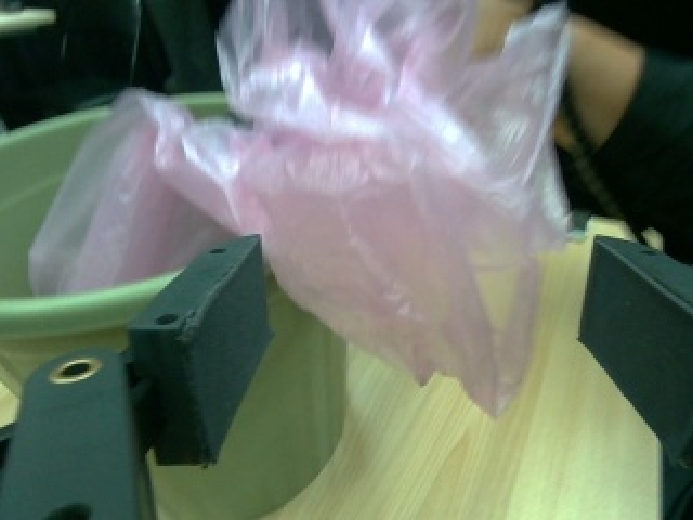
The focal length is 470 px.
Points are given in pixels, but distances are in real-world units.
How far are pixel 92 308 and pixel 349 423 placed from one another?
0.226m

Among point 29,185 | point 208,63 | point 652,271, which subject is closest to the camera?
point 652,271

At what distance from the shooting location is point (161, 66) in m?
2.083

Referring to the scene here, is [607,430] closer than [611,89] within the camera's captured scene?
No

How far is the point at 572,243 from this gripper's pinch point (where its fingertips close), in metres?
0.448

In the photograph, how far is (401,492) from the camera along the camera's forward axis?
0.294 meters

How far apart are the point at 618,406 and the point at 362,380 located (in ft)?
0.628

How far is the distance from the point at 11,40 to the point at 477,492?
229.0cm

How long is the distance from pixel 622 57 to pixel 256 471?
0.318m

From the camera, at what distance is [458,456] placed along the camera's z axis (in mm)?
309

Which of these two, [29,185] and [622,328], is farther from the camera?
[29,185]

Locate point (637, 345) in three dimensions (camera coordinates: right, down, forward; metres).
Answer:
(0.053, 0.016, 0.080)

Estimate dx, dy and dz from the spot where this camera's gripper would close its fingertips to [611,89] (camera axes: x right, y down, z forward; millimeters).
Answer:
(139, -104, 157)

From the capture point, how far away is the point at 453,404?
343mm

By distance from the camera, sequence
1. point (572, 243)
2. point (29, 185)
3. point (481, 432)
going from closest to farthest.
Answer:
point (29, 185)
point (481, 432)
point (572, 243)

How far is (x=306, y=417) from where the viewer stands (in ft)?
0.871

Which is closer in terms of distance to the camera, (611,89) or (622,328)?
(622,328)

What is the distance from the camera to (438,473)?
302 millimetres

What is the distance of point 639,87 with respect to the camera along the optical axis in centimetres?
26.6

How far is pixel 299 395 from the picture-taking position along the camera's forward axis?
0.250 metres

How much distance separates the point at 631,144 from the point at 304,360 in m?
0.238

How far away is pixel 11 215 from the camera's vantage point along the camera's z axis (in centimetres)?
28.1

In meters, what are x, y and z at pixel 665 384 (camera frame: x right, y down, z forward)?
(0.053, 0.021, 0.073)

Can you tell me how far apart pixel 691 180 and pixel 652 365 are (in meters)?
0.275

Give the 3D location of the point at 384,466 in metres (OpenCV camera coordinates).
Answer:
(0.026, 0.137, 0.309)

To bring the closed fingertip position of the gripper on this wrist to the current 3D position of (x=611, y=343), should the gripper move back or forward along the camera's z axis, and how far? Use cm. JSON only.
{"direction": "back", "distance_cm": 2.2}

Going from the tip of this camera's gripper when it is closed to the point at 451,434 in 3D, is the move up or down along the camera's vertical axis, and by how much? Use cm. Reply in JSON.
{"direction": "down", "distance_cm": 12.0}
